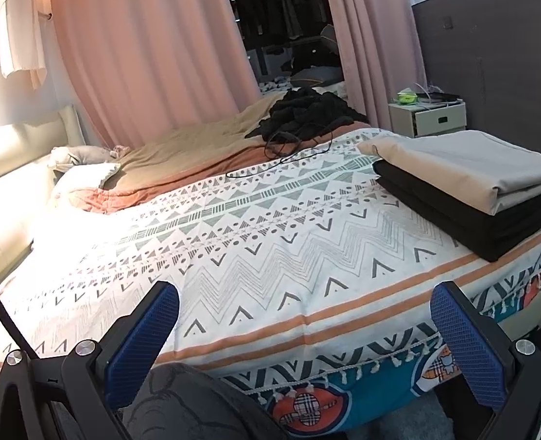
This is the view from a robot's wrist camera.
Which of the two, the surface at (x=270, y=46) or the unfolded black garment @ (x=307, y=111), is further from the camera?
The surface at (x=270, y=46).
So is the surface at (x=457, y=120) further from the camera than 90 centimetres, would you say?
Yes.
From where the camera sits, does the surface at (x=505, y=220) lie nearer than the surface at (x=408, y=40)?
Yes.
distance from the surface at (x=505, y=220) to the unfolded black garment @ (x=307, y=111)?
115 centimetres.
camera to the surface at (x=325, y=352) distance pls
49 centimetres.
